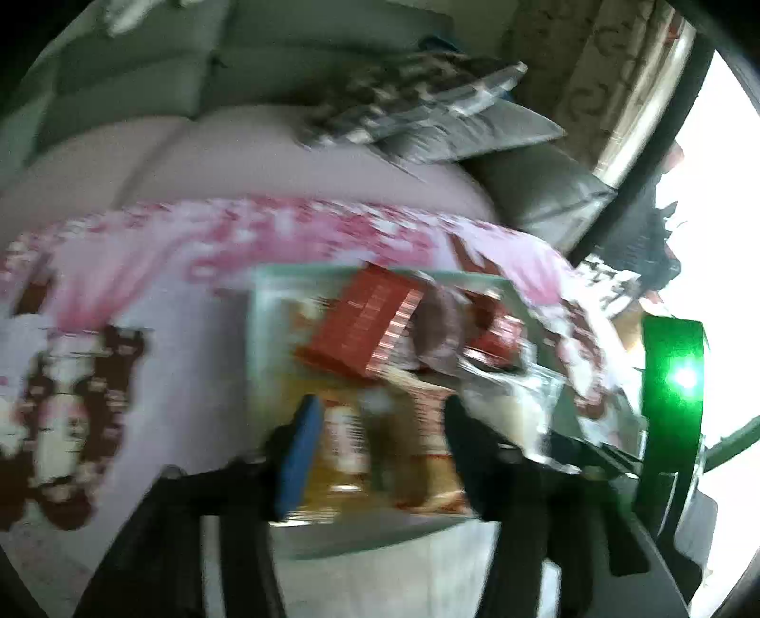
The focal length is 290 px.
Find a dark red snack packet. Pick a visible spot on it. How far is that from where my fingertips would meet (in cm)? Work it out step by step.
Where the fingertips would meet: pixel (378, 403), depth ≈ 13.1 cm
Dark red snack packet: pixel (360, 331), depth ≈ 22.7 cm
Ahead = object depth - fingertip depth = 22.7 - 13.1 = 9.6 cm
Right of the fingertips ≈ -1.4 cm
Down from the fingertips ≈ -3.1 cm
Total distance = √(ahead² + right² + down²) = √(9.6² + (-1.4)² + (-3.1)²) = 10.2 cm
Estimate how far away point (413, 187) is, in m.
0.462
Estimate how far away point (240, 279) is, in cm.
26.4
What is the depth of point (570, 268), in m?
0.497
